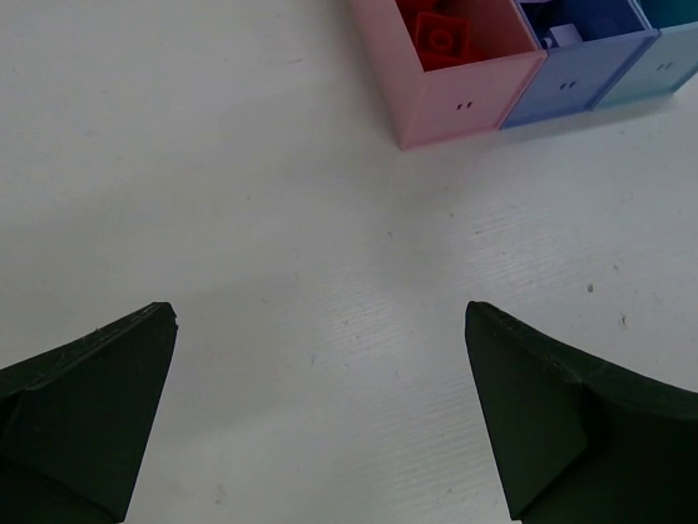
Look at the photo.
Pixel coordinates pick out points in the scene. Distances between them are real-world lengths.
The direct distance between the spot at column 30, row 83 and the spot at column 44, row 95 works out to 0.015m.
The direct distance between the spot at column 114, row 277 and the spot at column 447, row 354 works out to 0.204m.
The direct distance between the spot at column 534, row 146 and the spot at column 68, row 399 works out to 0.334m.
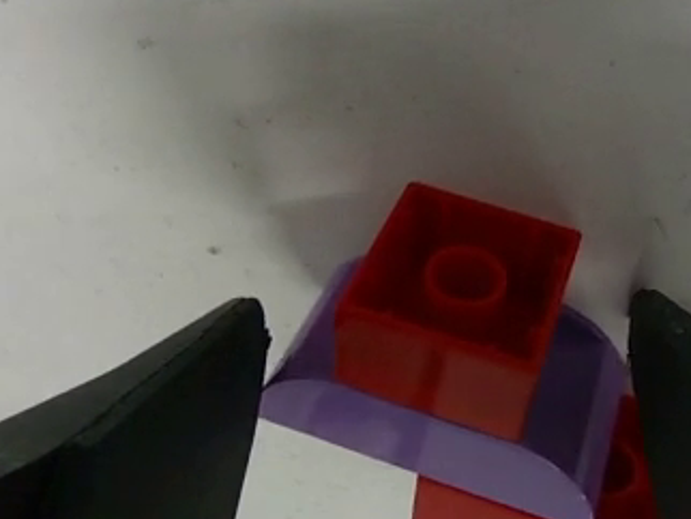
The direct distance between the spot at column 653, row 28 and the spot at column 544, row 144 works out to 0.027m.
The direct distance between the spot at column 668, row 485 and the spot at column 561, row 477 works out to 0.021m.
The direct distance between the spot at column 9, row 286 and the spot at column 370, row 273 works out to 0.132m.
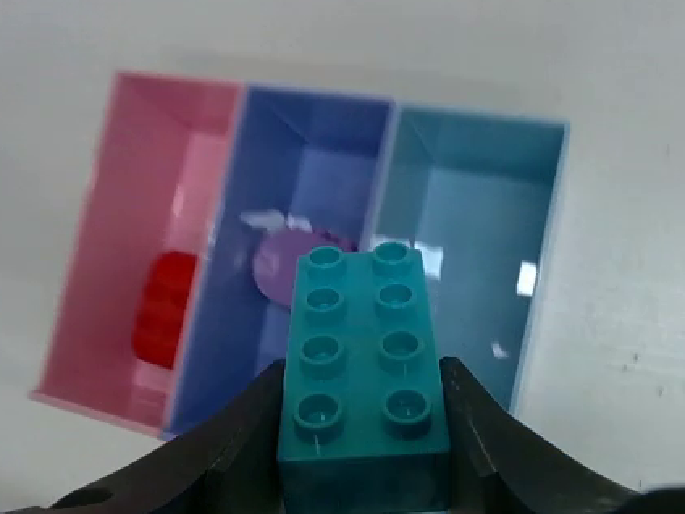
The direct distance between the spot at column 356, row 264 and the spot at column 209, row 335 works out to 0.165m.
The direct distance between the spot at column 214, row 424 and the spot at column 12, row 88 works out to 0.425m.
The direct distance between the spot at column 548, row 130 and the spot at column 26, row 487 works out to 0.362m.
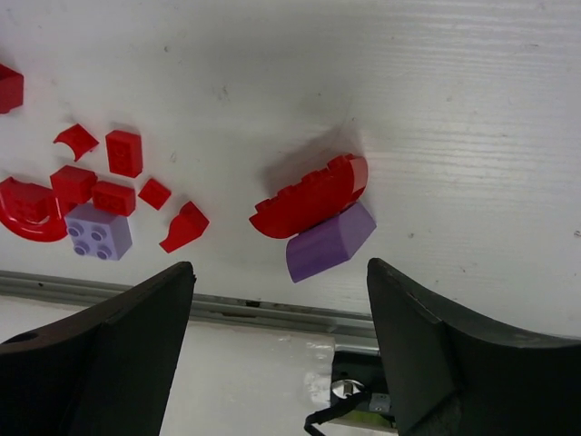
The direct distance between the spot at column 54, row 188 and the spot at column 418, row 324 works out to 0.231m.
The direct distance between the spot at column 132, row 340 and the spot at column 371, row 184 works out to 0.148m.
The direct distance between the spot at column 21, row 61 and the spot at column 142, row 292 works out to 0.172m.
